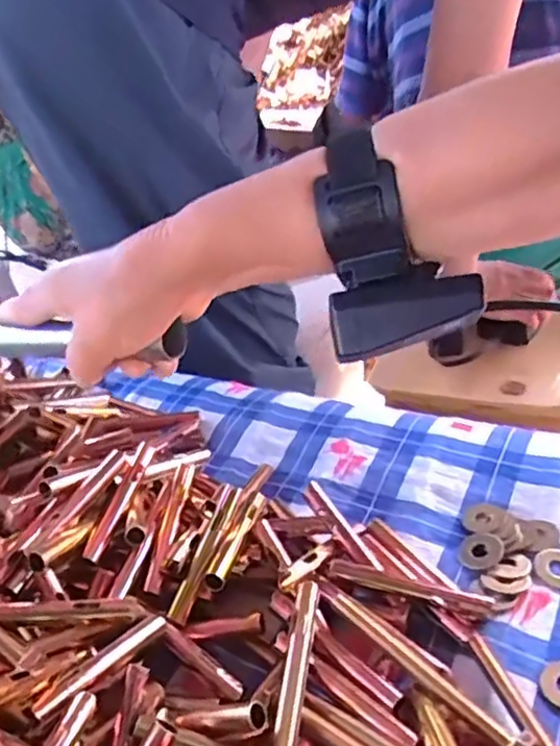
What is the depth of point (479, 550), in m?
0.386
